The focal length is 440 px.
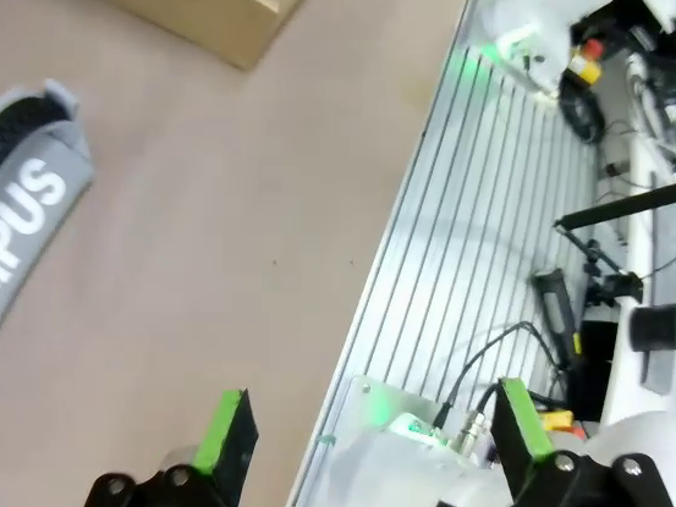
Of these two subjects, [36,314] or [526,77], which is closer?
[36,314]

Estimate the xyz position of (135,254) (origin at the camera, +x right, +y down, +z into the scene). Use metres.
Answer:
(-0.150, 0.000, 0.304)

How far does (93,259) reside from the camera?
0.950 feet

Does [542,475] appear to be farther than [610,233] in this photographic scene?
No

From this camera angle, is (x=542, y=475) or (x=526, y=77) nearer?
(x=542, y=475)

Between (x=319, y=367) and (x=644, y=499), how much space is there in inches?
11.87

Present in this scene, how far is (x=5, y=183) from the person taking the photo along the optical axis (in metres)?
0.224

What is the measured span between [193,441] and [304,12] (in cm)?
40.3

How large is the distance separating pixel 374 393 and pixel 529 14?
26.43 inches

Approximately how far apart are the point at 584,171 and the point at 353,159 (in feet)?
2.157

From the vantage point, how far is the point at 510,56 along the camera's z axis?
28.38 inches

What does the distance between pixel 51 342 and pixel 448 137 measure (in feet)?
1.919

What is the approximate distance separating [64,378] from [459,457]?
382mm

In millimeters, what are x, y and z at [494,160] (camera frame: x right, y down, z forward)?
(257, -154, 689)

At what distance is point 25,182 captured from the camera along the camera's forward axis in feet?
0.770

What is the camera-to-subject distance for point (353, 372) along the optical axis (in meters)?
0.523

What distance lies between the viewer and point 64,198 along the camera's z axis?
0.862 feet

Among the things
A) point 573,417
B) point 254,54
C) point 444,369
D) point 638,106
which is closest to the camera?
point 254,54

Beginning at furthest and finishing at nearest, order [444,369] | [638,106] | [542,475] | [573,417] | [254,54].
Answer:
[638,106]
[573,417]
[444,369]
[254,54]
[542,475]

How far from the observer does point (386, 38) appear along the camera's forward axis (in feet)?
1.449

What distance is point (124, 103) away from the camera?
1.027ft

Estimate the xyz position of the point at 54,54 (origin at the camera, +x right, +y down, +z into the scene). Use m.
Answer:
(-0.235, -0.166, 0.289)

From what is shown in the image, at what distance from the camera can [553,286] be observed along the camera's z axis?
26.14 inches
